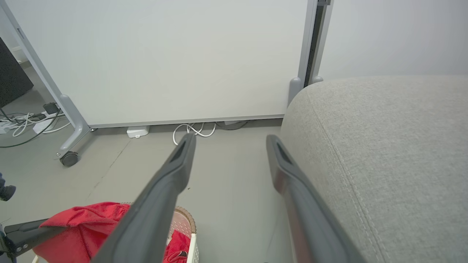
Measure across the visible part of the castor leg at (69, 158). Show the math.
Real size ≈ 6.8 cm
Edge pixels: (63, 165), (76, 153)
Apparent size = √((76 - 63)² + (165 - 153)²) = 18 px
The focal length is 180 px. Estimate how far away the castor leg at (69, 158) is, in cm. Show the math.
Distance = focal length × real size / apparent size = 180 × 6.8 / 18 = 68.0 cm
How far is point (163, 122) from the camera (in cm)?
80.8
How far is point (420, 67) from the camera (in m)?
0.61
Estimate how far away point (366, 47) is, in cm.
58.3
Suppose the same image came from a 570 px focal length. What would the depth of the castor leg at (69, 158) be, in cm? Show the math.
Distance = focal length × real size / apparent size = 570 × 6.8 / 18 = 215.3 cm
